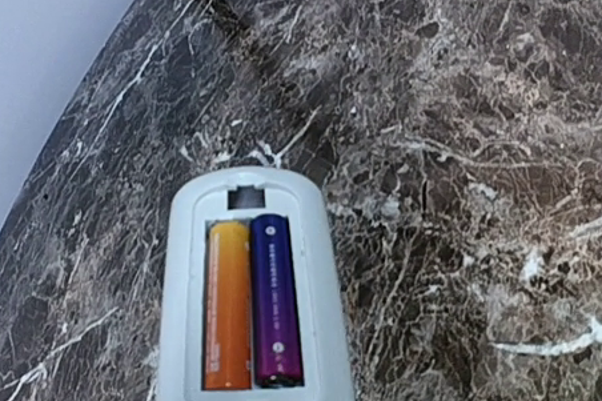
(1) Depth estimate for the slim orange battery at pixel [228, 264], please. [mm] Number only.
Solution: 107
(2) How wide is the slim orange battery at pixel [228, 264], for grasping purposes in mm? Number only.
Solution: 10
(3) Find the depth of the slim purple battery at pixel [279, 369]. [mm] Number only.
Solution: 89
